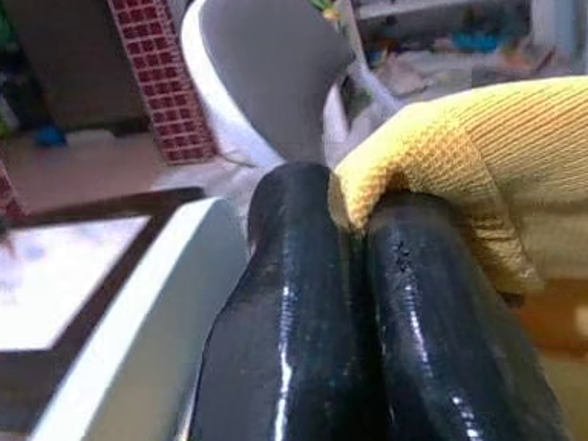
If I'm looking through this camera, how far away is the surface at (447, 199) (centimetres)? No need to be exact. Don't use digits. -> Eight centimetres
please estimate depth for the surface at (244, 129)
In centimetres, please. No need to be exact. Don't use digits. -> Fifty-four centimetres
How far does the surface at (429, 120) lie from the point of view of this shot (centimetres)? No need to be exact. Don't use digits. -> Eight centimetres
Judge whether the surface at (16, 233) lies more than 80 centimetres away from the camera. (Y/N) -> Y
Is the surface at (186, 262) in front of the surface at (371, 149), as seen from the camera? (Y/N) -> N
